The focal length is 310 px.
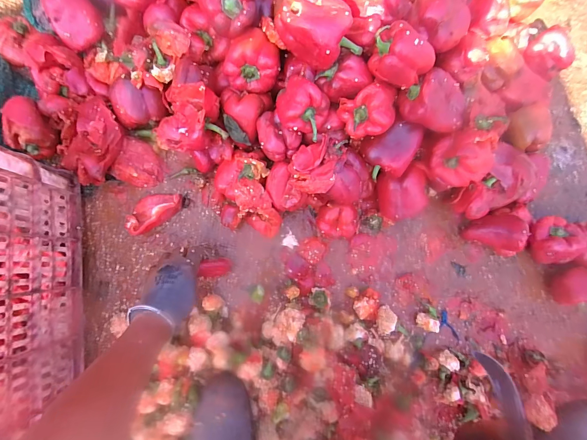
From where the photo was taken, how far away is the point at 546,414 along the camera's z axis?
0.553m

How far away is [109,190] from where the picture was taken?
601 millimetres

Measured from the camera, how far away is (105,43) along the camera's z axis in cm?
56.5

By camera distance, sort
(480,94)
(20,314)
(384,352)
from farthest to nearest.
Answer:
(384,352)
(480,94)
(20,314)

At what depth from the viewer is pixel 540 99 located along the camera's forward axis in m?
0.604

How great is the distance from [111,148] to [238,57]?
0.912 ft

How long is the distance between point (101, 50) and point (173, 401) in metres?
0.622

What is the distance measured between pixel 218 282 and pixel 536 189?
2.053 ft

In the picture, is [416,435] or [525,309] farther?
[525,309]

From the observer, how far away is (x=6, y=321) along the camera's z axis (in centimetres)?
40.9

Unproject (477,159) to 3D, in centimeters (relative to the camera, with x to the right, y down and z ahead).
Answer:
(28.7, -9.4, 48.9)

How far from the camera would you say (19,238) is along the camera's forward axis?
443 mm

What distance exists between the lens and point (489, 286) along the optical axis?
633 millimetres

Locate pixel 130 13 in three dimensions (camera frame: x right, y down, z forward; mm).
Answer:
(-290, -367, 559)

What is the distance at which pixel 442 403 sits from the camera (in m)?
0.588

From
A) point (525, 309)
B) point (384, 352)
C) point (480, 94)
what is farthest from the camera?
point (525, 309)

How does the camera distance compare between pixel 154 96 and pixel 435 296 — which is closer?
pixel 154 96

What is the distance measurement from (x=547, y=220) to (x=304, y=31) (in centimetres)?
57.1

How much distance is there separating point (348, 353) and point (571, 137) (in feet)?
2.214

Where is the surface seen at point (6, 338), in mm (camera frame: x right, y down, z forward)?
(-371, 154, 406)

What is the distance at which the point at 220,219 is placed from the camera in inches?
23.62

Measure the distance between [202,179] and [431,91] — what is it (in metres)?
0.412

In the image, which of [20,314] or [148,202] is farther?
[148,202]
